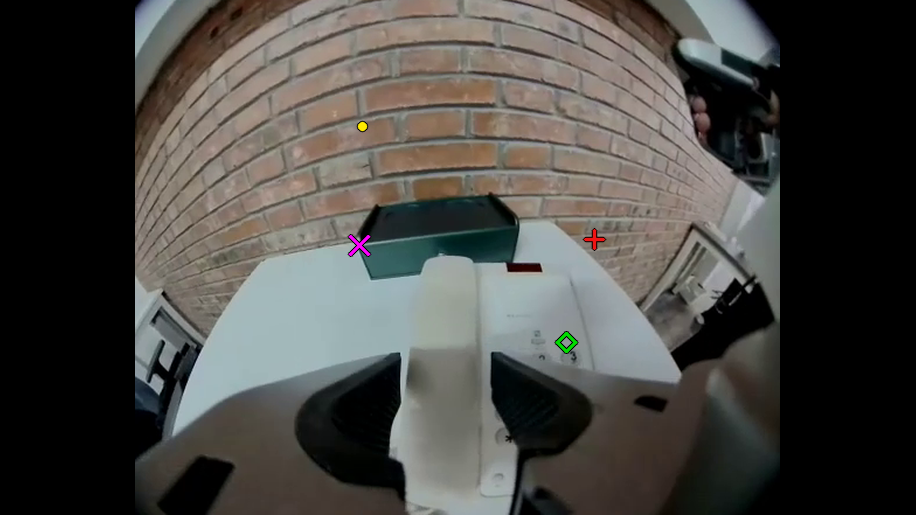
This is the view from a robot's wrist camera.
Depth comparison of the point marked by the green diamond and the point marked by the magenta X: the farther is the point marked by the magenta X.
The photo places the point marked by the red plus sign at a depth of 509 millimeters.
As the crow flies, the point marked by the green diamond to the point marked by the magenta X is 283 millimeters.
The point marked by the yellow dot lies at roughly 252 millimeters from the camera.
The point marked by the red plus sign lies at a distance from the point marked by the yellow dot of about 695 millimeters.
